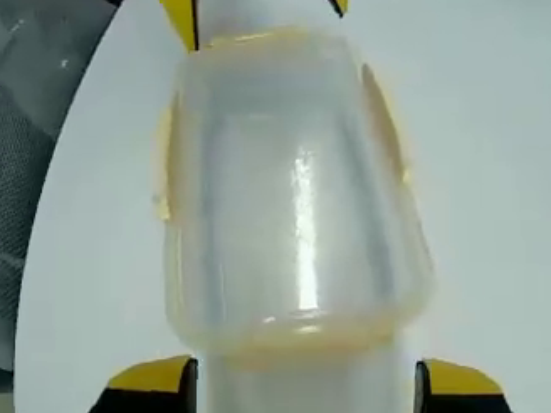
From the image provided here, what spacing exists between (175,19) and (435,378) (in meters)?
0.221

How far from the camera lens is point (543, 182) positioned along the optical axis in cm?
21.7

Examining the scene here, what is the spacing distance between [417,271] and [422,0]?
315mm

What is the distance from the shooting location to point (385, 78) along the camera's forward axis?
0.898 ft

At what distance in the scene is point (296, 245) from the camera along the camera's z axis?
216 mm

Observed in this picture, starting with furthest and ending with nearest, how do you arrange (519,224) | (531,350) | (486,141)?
(486,141) > (519,224) > (531,350)

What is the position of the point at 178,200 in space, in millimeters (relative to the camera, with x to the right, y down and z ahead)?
(-67, -4, 238)

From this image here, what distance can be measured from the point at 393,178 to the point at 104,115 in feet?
0.818

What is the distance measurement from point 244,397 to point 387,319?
0.093 m

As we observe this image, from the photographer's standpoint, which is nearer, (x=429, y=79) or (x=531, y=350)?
(x=531, y=350)

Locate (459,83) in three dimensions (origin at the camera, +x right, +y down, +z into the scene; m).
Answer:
(0.161, -0.108, 0.267)

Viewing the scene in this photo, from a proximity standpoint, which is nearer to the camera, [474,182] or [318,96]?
[474,182]

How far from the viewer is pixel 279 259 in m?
0.214

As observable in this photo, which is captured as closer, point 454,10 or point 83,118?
point 83,118

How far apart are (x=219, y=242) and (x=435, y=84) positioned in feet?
0.717

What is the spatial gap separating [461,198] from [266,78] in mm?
182

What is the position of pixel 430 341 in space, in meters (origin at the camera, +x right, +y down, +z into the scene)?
(0.089, 0.080, 0.182)

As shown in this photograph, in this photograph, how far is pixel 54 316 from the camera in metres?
0.206

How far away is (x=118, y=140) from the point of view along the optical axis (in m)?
0.269

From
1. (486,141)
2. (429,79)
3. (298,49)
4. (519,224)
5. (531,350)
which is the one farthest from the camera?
(298,49)

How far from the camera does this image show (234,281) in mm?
210

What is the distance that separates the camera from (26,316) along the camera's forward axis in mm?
207

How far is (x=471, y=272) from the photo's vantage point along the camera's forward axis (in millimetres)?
196
